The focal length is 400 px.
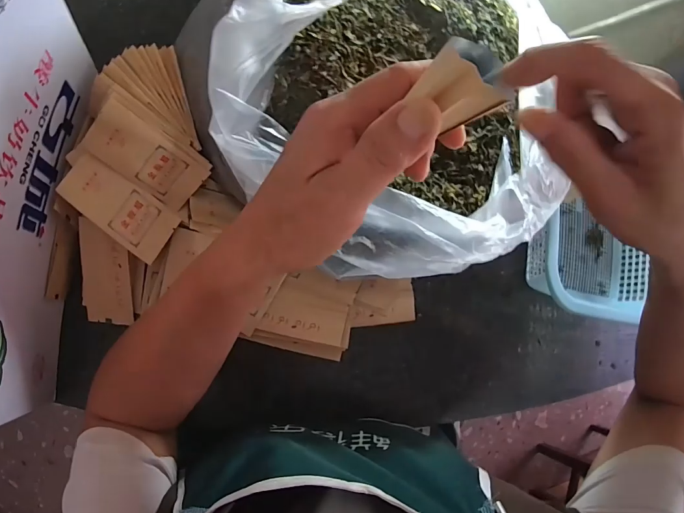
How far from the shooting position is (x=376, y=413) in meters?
0.40

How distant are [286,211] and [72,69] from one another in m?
0.26

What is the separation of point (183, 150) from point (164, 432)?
23.1cm

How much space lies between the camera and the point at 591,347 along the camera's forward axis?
0.47 m

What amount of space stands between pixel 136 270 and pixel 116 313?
0.174ft

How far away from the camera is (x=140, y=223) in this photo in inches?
12.39

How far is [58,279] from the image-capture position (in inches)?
12.31

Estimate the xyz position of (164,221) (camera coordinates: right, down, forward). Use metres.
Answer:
(-0.157, -0.028, 0.328)

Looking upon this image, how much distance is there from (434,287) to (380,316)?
0.07m

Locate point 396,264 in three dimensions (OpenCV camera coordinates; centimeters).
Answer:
(3.6, 0.6, 26.6)

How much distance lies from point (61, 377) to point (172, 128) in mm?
289

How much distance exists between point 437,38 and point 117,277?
14.51 inches

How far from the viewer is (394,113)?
0.15m

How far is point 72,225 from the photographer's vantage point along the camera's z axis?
305 mm

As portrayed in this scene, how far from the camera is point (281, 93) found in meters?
0.26

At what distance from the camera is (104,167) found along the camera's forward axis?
0.949 ft

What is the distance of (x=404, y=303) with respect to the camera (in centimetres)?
40.7

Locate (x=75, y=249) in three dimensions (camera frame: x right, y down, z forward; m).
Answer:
(-0.253, 0.002, 0.320)
